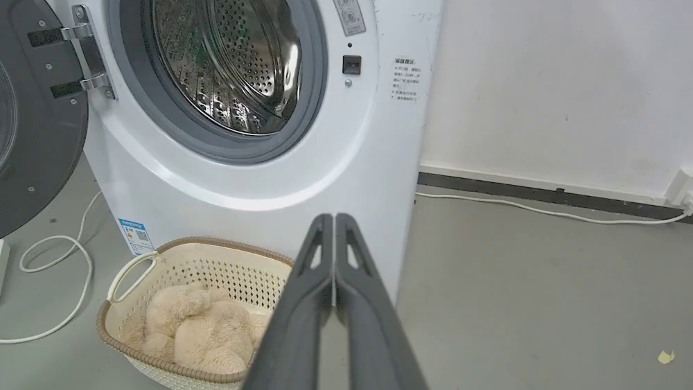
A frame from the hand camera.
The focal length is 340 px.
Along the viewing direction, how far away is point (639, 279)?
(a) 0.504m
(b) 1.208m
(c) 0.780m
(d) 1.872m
c
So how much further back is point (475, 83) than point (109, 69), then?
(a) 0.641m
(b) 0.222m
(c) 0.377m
c
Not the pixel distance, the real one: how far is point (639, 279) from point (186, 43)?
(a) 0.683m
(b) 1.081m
b
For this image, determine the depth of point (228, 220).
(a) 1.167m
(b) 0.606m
b
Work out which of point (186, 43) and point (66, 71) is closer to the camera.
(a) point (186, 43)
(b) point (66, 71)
b
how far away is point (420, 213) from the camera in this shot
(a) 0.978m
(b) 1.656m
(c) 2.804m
a
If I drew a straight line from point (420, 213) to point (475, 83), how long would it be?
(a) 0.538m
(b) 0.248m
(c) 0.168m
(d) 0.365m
d
